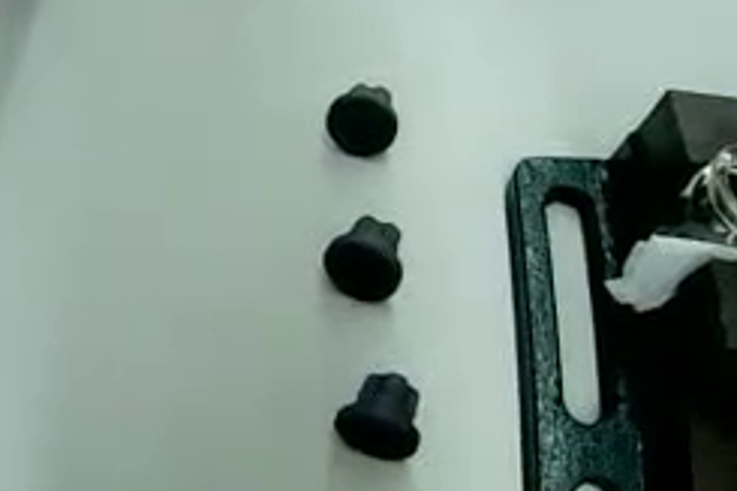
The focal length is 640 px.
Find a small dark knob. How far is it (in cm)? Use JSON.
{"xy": [377, 423], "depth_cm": 13.2}
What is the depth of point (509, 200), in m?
0.160
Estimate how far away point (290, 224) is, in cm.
16.3
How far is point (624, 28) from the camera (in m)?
0.184
